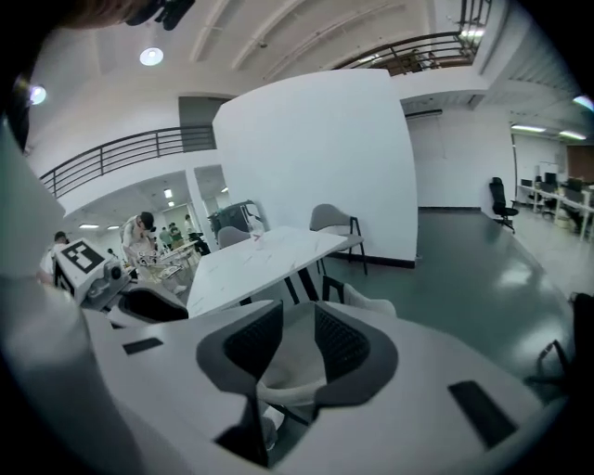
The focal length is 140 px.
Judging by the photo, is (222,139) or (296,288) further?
(222,139)

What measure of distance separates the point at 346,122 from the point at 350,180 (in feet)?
1.96

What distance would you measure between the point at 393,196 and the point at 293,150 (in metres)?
1.32

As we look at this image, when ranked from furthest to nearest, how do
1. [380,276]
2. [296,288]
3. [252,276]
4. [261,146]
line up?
[261,146] → [296,288] → [380,276] → [252,276]

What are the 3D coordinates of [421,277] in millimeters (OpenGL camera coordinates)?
(1215, -437, -1091)

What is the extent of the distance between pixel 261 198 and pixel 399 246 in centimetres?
226.5

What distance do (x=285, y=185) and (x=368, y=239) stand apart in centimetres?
135.7

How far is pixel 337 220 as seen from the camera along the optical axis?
1.56m

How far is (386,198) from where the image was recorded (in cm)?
122.0

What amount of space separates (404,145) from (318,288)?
64.20 inches

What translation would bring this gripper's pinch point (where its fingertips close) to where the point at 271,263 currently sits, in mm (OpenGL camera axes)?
(-108, -67, -457)

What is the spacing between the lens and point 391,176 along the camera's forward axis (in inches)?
43.94

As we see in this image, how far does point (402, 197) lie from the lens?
112.1cm

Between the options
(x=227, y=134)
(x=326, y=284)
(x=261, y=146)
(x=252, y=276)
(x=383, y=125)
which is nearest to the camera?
(x=252, y=276)

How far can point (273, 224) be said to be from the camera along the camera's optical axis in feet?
8.27

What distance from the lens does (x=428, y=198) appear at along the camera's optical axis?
8.705 ft

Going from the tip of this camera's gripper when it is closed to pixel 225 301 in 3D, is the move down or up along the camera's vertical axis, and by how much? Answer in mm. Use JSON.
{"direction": "down", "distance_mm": 156}

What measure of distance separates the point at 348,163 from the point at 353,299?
1.34 m

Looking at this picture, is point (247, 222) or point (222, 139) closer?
point (247, 222)

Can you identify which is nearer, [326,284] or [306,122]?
[326,284]

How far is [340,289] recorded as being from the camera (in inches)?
20.80

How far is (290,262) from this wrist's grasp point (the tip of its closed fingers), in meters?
0.43

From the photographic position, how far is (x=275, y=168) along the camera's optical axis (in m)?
2.00

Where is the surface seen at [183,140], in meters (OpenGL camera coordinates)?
(-2.964, 2.390, -2.555)

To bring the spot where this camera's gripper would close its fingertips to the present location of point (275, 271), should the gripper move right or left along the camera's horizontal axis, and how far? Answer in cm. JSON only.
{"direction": "left", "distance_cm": 8.0}

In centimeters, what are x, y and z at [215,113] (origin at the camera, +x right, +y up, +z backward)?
(-246.2, 355.3, -298.9)

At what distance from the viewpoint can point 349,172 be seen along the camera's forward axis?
1.35 meters
